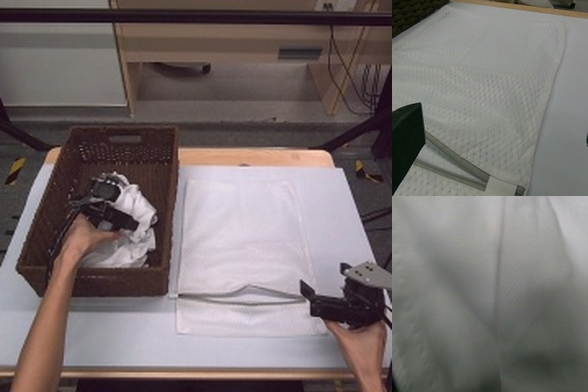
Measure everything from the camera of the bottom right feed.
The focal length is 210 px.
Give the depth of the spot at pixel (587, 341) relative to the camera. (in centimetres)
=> about 7.0 cm
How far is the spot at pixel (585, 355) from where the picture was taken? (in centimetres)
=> about 6.9 cm
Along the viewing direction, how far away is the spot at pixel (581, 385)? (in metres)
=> about 0.069 m
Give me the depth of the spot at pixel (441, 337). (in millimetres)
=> about 72 mm
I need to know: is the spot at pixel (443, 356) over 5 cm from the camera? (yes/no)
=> yes
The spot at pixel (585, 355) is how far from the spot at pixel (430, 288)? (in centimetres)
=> about 5.9 cm
